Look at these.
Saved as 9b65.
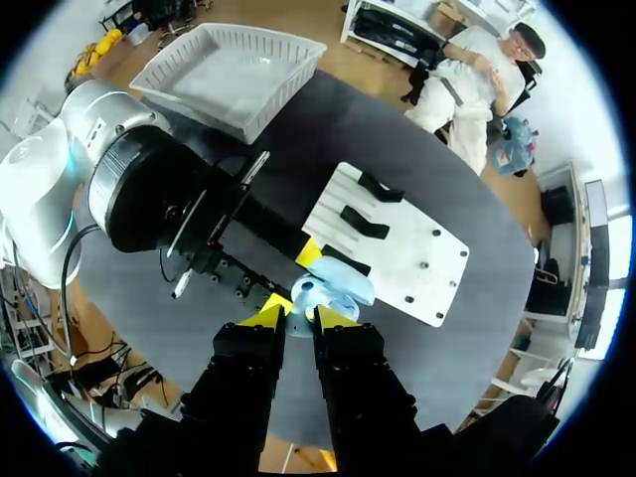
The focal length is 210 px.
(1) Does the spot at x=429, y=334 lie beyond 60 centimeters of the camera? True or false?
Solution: false
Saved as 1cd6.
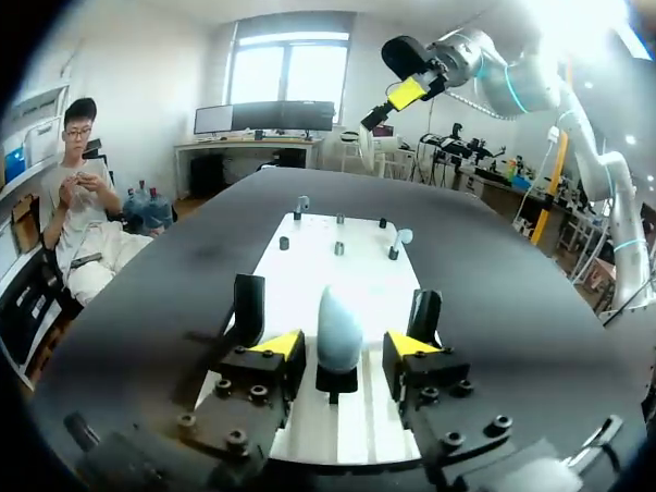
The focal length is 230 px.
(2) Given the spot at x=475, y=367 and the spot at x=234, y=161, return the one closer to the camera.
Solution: the spot at x=475, y=367
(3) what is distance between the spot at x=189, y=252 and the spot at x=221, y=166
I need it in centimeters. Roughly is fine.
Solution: about 271 centimeters
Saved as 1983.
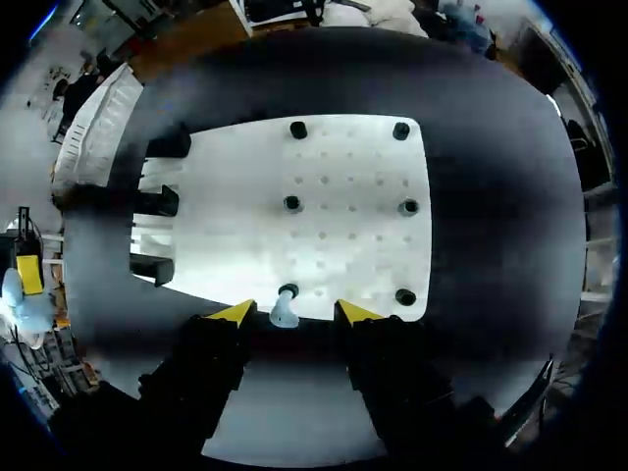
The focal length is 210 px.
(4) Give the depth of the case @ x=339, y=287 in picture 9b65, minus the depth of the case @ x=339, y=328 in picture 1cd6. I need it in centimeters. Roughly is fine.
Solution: 4 centimeters
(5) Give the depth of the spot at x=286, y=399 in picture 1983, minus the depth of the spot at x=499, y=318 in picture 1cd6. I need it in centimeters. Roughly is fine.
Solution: -3 centimeters
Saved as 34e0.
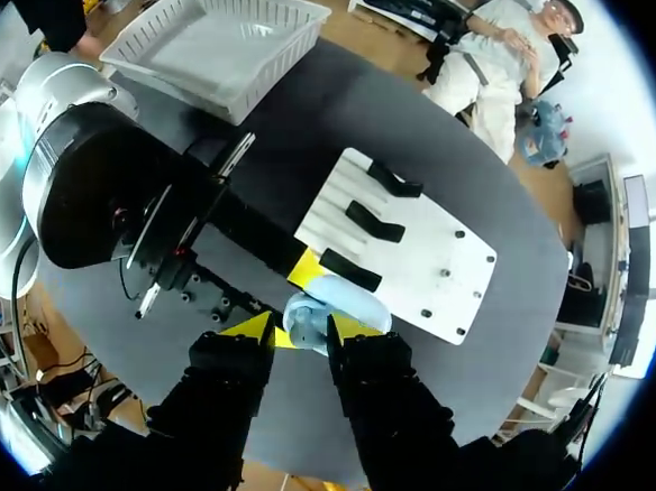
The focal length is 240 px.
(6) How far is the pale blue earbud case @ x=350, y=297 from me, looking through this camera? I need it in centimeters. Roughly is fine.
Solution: about 11 centimeters
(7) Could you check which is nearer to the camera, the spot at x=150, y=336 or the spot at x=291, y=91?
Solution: the spot at x=150, y=336
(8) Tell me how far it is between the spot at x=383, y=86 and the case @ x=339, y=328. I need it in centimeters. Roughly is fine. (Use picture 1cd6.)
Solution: about 279 centimeters
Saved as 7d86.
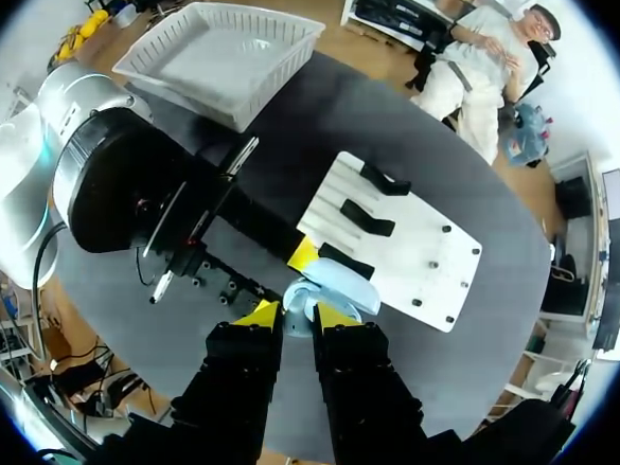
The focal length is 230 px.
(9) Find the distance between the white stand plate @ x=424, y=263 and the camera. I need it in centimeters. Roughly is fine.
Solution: about 30 centimeters
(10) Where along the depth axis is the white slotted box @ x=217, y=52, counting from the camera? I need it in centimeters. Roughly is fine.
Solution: about 31 centimeters
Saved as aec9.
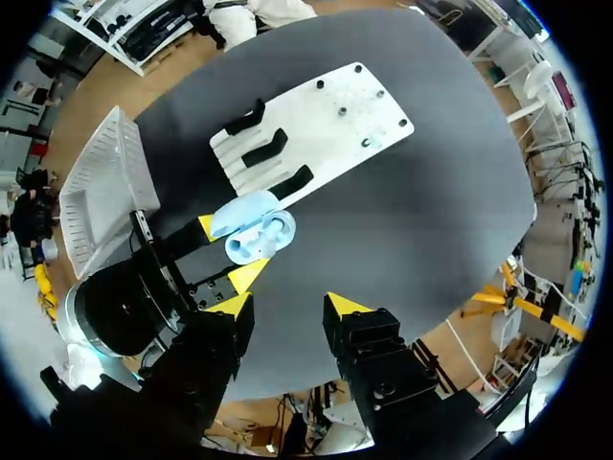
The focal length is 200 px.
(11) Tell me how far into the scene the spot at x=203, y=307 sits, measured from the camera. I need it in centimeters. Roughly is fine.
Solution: about 15 centimeters
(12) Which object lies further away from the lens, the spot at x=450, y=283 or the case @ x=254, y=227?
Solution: the spot at x=450, y=283
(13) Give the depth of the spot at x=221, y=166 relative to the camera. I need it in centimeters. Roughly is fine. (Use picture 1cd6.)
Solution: about 248 centimeters
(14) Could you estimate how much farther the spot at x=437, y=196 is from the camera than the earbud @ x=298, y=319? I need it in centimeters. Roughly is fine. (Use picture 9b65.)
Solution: about 21 centimeters
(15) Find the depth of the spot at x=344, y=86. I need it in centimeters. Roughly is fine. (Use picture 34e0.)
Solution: about 30 centimeters
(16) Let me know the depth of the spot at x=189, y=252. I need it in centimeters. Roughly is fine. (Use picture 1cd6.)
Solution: about 24 centimeters
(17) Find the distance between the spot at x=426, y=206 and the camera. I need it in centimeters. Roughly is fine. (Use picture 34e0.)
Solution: about 30 centimeters
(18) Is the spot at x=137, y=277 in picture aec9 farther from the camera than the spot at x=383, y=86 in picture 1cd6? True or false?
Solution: false
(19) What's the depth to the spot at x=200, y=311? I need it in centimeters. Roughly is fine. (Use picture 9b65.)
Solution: about 27 centimeters
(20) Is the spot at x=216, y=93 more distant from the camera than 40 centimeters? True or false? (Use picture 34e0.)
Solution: false
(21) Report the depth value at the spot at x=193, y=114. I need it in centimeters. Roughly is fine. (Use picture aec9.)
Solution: about 29 centimeters
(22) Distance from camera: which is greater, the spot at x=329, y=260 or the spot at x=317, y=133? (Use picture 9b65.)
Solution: the spot at x=317, y=133
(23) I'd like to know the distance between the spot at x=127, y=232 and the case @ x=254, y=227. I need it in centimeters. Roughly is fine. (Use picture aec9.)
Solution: about 32 centimeters
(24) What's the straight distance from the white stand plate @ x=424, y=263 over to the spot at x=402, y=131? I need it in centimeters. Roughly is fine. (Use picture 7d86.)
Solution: about 21 centimeters
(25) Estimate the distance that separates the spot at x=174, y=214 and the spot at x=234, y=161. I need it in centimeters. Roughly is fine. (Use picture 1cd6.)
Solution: about 103 centimeters
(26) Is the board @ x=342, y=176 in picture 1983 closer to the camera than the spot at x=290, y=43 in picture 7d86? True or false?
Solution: true
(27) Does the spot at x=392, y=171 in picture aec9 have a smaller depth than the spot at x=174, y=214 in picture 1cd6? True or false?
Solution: true
